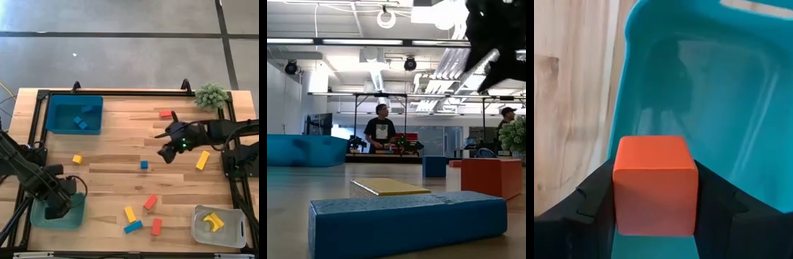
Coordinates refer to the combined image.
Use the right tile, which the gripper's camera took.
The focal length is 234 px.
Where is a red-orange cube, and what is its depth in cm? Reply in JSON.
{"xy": [655, 183], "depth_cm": 8.1}
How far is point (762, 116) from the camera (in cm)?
21.2
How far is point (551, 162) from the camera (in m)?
0.24
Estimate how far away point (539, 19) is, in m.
0.19
